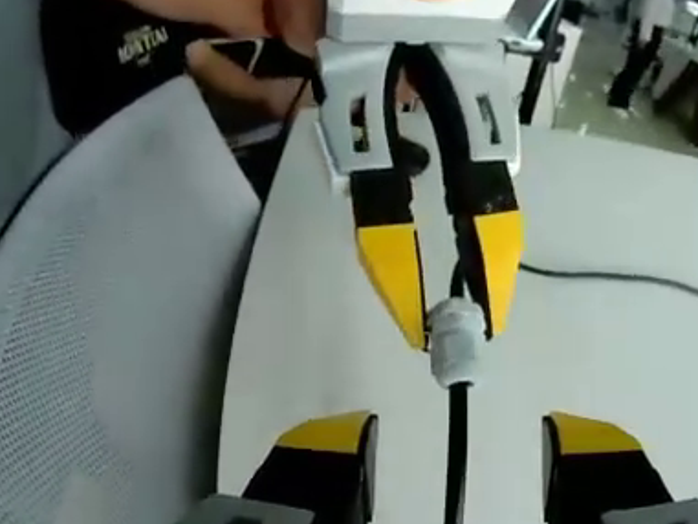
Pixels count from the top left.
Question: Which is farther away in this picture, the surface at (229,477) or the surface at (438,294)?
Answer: The surface at (438,294).

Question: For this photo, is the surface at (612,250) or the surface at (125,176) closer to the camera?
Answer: The surface at (125,176).

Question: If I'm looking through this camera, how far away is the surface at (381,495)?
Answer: 224 millimeters.

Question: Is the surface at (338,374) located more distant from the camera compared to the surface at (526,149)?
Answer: Nope.

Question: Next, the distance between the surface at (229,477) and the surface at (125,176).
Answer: 224 millimeters.

